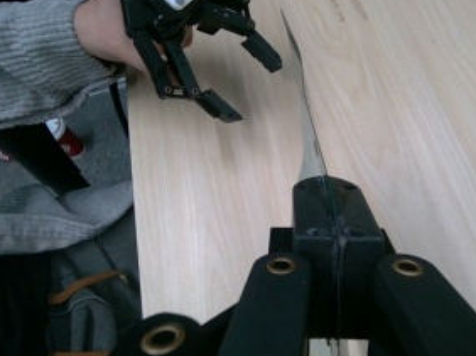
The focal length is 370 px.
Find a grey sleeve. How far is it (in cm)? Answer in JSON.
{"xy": [14, 73], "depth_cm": 34.7}
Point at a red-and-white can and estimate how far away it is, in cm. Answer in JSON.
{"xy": [70, 137], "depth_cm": 109.8}
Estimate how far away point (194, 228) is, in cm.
34.1
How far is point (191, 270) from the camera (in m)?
0.325
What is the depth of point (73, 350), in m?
0.371
